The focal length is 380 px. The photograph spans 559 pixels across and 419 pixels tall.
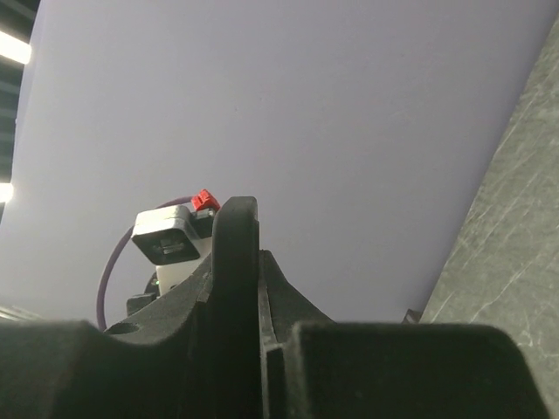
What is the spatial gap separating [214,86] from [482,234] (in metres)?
0.524

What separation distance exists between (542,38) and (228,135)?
0.570m

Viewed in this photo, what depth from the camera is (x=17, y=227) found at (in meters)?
0.761

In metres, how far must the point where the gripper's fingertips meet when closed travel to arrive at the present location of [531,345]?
0.444

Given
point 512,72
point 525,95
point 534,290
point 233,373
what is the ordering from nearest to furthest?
point 233,373 < point 534,290 < point 525,95 < point 512,72

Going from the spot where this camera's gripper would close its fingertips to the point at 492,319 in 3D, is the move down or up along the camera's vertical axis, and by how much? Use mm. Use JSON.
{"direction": "down", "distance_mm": 131}

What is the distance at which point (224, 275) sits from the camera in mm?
103

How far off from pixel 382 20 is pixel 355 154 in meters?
0.236

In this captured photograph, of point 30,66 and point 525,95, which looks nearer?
point 525,95

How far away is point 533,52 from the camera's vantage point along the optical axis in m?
0.673

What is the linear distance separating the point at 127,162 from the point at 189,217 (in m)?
0.525

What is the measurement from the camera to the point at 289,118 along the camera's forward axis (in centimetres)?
70.6

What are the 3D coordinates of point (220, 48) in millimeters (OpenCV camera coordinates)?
(-109, -296, 687)

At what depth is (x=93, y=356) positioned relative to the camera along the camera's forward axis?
0.126ft

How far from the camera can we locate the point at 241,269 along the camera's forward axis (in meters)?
0.104

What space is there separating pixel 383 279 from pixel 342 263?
0.085 metres

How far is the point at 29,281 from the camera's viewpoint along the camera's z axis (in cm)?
78.0

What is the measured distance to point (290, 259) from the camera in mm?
754

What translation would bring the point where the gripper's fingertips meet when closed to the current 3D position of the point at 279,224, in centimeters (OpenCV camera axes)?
(1.5, 1.2, 59.3)

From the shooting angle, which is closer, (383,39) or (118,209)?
(383,39)

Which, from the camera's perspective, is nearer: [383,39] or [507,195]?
[507,195]

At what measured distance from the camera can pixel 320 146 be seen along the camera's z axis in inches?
28.06

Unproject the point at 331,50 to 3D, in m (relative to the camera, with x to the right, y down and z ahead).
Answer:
(0.092, -0.285, 0.682)

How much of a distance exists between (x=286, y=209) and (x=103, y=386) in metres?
0.696

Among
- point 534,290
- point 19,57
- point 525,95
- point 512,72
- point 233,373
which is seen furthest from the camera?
point 19,57

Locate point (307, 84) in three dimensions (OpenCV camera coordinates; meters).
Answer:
(0.051, -0.229, 0.694)

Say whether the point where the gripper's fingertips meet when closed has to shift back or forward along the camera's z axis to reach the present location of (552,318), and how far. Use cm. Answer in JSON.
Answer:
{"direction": "forward", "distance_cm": 28.1}
